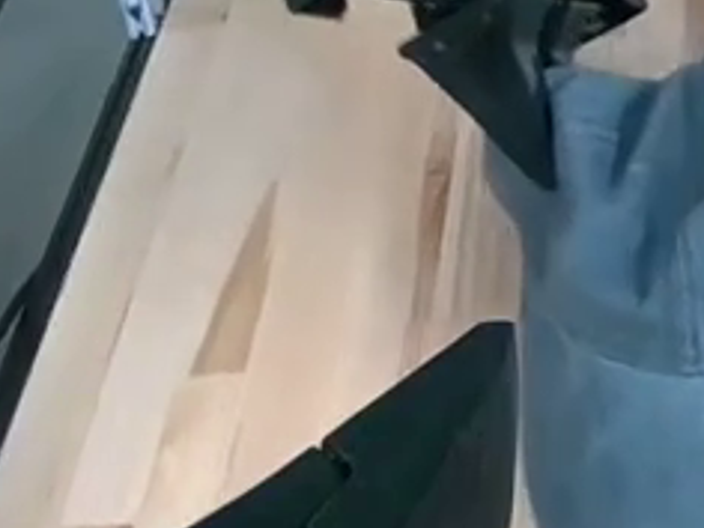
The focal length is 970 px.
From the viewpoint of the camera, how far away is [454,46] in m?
0.364

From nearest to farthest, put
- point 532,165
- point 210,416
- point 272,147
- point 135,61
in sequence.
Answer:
point 532,165 < point 210,416 < point 272,147 < point 135,61

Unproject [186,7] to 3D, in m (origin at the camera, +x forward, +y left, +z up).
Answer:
(0.679, 0.106, 0.172)

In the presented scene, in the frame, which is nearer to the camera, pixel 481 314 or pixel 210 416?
pixel 481 314

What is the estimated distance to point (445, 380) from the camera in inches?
3.48

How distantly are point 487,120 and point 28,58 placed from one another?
2.201 m

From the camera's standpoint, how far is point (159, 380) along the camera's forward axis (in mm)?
520

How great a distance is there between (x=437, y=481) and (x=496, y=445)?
22mm

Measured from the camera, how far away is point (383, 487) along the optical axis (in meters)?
0.069

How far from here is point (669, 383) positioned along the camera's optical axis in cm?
33.4

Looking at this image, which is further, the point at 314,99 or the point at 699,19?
the point at 314,99

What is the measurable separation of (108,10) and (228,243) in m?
0.261

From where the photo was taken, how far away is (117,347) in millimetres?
546

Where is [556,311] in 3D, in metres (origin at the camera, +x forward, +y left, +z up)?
(0.370, -0.079, -0.019)

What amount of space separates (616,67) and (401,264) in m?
0.147

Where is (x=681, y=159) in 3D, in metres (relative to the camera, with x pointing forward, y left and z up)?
(0.355, -0.126, 0.040)

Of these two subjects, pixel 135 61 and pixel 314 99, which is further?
pixel 135 61

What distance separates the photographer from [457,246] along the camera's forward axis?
469 millimetres

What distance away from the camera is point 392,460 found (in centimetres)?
7.3

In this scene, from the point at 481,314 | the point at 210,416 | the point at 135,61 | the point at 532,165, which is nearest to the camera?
the point at 532,165

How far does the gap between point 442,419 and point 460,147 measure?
0.428 meters

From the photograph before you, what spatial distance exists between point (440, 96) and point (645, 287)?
0.212m

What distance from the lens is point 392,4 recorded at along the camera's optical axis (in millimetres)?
581
